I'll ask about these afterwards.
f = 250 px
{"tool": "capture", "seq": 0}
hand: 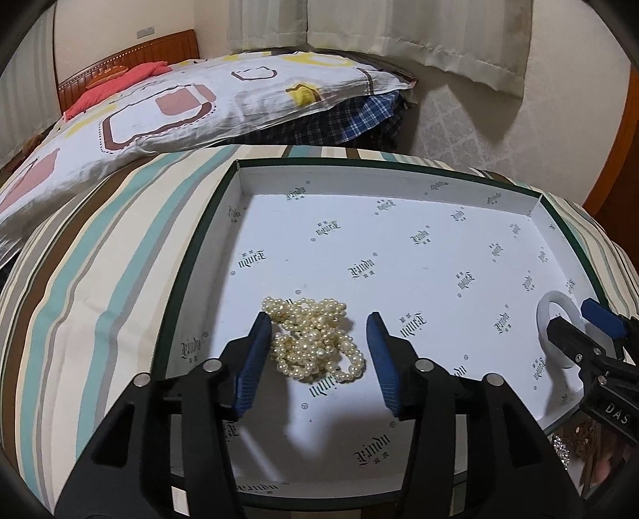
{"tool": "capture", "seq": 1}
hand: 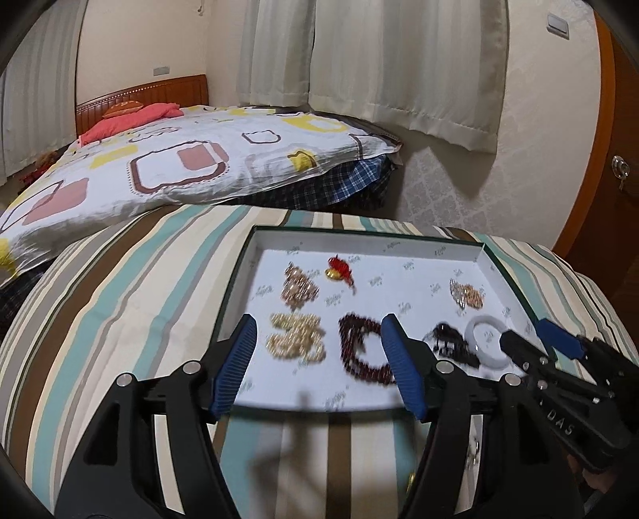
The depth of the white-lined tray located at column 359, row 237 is 30.3 centimetres.
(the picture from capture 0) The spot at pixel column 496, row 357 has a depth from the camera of 11.6 centimetres.
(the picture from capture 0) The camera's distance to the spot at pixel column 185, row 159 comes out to 28.2 centimetres.
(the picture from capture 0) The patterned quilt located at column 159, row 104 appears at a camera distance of 37.0 centimetres.
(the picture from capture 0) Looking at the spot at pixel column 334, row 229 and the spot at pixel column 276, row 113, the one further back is the spot at pixel column 276, row 113.
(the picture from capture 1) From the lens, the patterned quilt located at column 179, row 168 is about 49.7 centimetres away.
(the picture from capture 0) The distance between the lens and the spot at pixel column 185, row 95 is 40.4 centimetres.
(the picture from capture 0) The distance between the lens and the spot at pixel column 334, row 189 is 20.4 centimetres.
